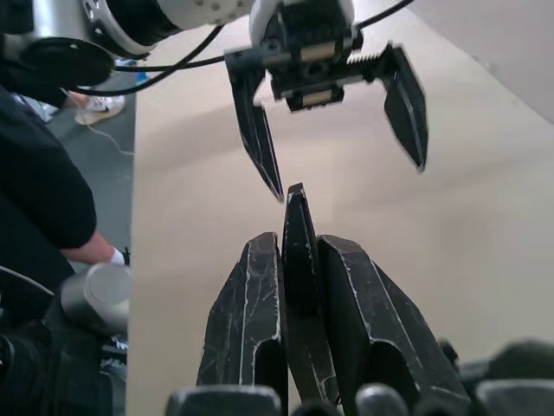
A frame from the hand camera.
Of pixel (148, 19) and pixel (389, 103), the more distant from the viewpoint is pixel (148, 19).
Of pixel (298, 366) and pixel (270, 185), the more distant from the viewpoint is pixel (270, 185).
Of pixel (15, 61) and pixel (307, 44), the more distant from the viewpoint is pixel (15, 61).
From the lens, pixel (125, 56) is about 267 mm away.
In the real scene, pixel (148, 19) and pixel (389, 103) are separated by 182 mm, point to point.
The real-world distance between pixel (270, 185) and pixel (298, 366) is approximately 127 mm.
